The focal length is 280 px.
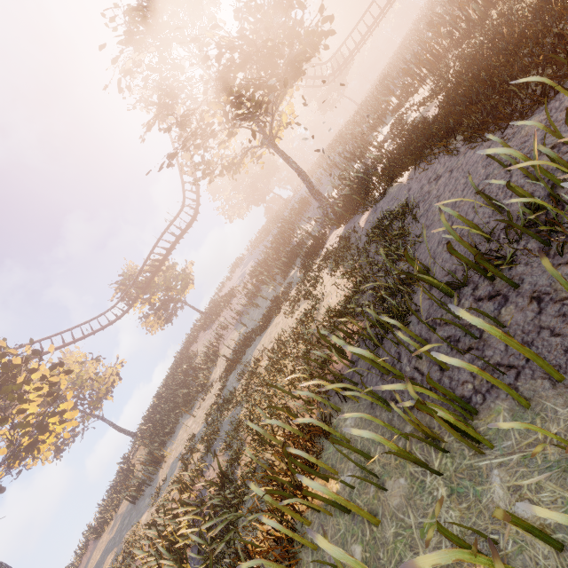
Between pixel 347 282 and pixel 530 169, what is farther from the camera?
pixel 347 282

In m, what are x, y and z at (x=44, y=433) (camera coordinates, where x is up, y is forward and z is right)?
(-9.40, 17.86, -15.04)

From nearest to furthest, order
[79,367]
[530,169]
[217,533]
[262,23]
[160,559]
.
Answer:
[530,169] → [217,533] → [160,559] → [262,23] → [79,367]

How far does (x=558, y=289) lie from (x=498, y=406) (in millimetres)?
1323

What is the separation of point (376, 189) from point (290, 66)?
6993 mm

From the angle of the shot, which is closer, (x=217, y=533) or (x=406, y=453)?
(x=406, y=453)

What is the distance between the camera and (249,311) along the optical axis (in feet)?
74.8

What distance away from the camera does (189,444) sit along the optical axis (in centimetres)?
1568

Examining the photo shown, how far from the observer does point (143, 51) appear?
1402cm

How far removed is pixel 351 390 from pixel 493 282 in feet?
8.96

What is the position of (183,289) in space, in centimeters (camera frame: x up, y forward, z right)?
(-66, 3266, -1158)

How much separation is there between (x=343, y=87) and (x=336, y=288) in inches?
1921

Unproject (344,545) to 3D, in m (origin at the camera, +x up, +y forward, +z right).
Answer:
(-3.08, 3.34, 0.72)

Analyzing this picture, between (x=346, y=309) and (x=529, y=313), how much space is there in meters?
4.55

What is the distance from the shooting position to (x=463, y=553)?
1.65m

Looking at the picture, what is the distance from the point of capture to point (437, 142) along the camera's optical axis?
8.41 meters

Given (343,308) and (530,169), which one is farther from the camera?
(343,308)

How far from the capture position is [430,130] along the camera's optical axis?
9.30 m

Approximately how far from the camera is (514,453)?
2367 millimetres

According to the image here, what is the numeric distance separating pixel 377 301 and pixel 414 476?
3386 mm

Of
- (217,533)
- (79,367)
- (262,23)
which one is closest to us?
(217,533)

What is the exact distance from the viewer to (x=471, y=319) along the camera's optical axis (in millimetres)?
2451

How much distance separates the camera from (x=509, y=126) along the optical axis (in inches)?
220
